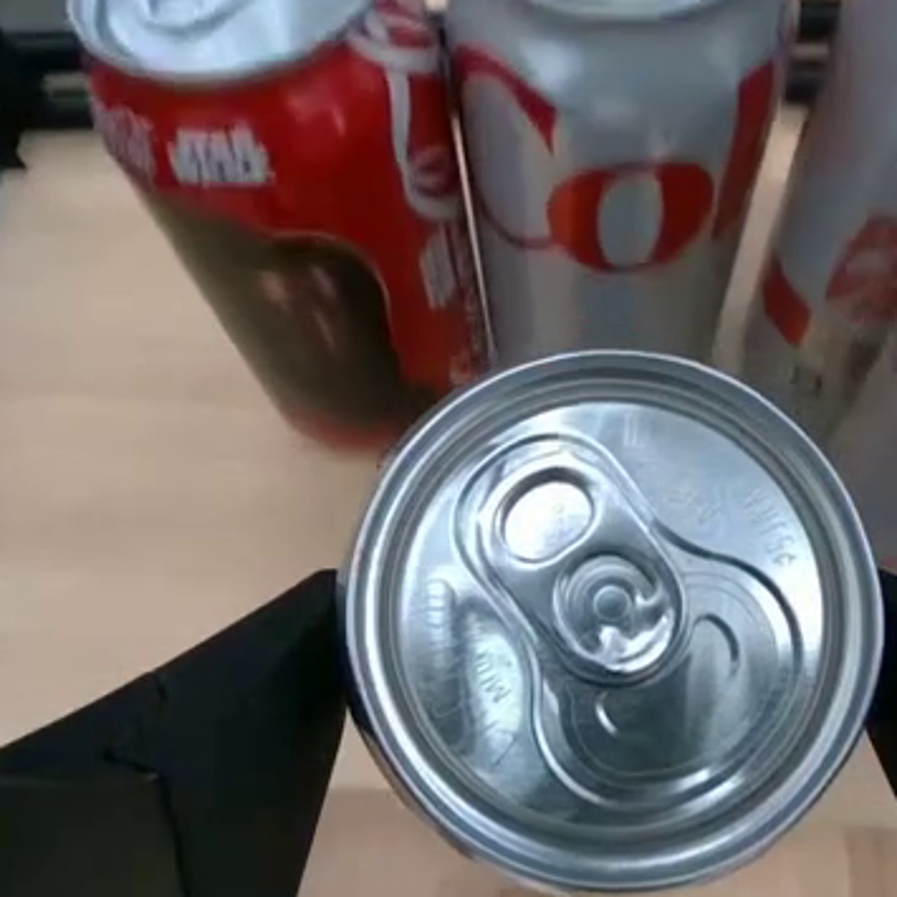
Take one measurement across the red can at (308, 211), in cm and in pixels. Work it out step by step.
True size ≈ 5.7 cm
Opposite edges: (166, 234), (458, 187)
Size in the image = √((458 − 166)² + (234 − 187)²) = 296 px
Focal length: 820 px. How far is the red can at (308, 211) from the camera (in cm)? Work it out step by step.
Distance from the camera = focal length × true size ÷ size in the image = 820 × 5.7 ÷ 296 = 15.8 cm
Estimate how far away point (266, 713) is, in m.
0.076
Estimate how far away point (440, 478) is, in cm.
9.4
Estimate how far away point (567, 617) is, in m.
0.091
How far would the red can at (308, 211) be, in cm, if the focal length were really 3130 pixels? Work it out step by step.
Distance from the camera = focal length × true size ÷ size in the image = 3130 × 5.7 ÷ 296 = 60.3 cm
